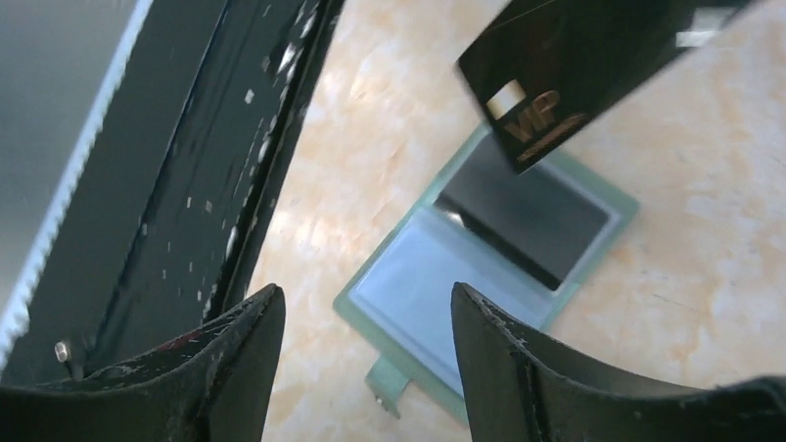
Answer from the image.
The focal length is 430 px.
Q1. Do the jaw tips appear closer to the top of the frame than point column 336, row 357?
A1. Yes.

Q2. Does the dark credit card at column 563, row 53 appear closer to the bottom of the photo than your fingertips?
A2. No.

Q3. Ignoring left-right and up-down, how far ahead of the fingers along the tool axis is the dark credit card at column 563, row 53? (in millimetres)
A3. Estimated 54 millimeters.

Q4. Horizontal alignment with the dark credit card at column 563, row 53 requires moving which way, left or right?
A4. Right for the dark credit card at column 563, row 53.

